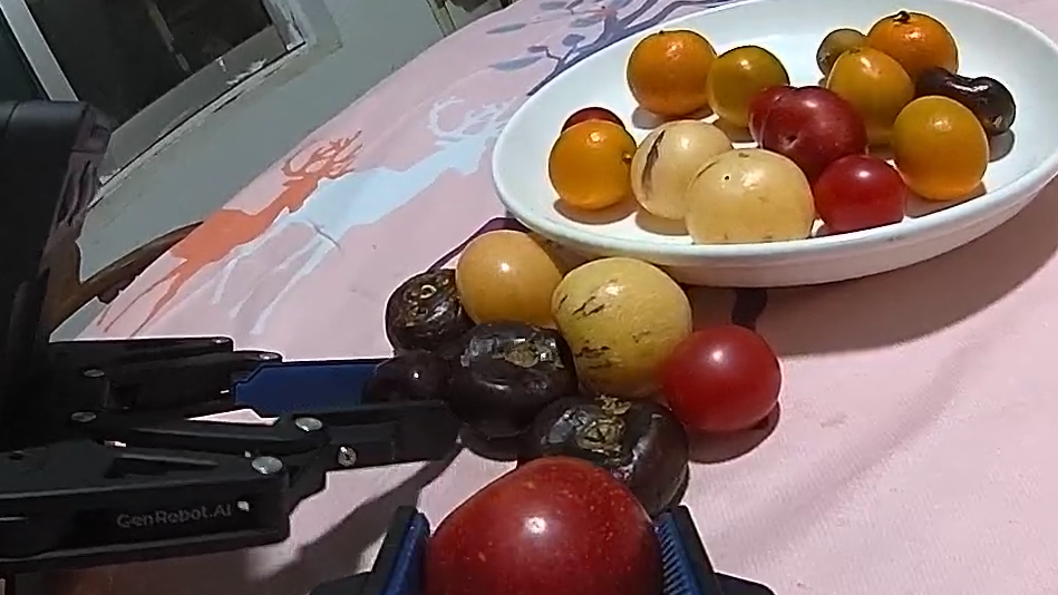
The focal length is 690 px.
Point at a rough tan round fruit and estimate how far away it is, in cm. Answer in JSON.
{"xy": [618, 309], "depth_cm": 18.4}
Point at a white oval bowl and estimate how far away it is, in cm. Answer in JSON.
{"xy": [1001, 47], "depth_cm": 24.3}
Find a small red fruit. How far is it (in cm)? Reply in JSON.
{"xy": [543, 579], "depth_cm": 10.0}
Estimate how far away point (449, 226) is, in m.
0.337
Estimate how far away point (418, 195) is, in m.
0.379
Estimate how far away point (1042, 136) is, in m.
0.195
